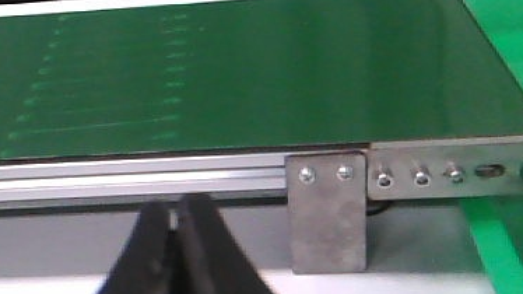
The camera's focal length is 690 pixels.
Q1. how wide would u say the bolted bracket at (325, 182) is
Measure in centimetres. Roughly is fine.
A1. Roughly 3 cm

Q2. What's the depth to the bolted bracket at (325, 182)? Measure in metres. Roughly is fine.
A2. Roughly 0.30 m

